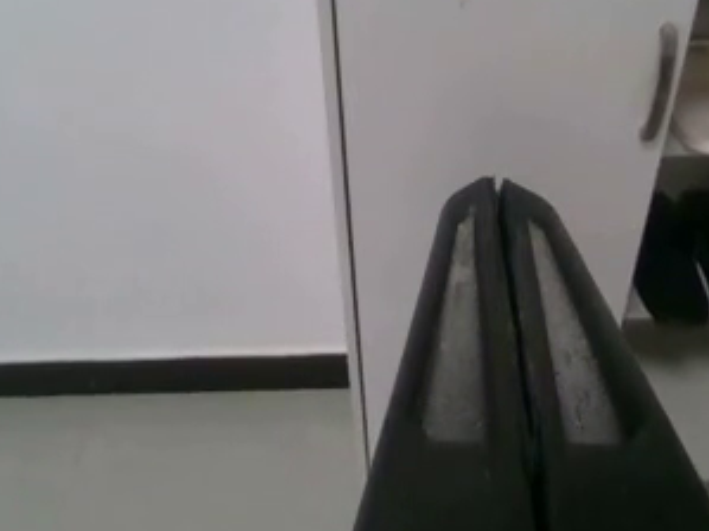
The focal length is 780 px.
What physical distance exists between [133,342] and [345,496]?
37.4 cm

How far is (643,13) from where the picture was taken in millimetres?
513

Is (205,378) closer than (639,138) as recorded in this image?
No

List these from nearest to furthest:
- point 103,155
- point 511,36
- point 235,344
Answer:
point 511,36, point 103,155, point 235,344

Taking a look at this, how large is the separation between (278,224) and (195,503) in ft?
1.334

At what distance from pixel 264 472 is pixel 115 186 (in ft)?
1.465

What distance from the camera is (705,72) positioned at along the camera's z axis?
2.358 ft

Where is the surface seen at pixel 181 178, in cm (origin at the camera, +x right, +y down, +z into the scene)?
(-20.7, -10.5, 96.8)

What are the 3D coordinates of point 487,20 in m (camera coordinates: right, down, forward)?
(0.090, -0.166, 0.516)

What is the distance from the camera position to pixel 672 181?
36.88 inches

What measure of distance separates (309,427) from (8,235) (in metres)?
0.480

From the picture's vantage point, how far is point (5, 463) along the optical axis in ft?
3.821

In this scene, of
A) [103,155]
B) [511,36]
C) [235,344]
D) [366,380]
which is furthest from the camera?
[235,344]

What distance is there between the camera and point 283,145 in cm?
93.2

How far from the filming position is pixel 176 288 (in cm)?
109.2

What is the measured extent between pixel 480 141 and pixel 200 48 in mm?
396

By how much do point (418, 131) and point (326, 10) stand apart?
0.117m

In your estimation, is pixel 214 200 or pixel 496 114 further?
pixel 214 200

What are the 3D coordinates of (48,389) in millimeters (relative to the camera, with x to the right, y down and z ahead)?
(-451, 184, 1221)

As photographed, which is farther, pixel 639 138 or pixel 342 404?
pixel 342 404

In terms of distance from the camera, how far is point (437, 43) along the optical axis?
0.527 metres

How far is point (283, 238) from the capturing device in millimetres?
1028

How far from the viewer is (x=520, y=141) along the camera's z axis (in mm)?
584
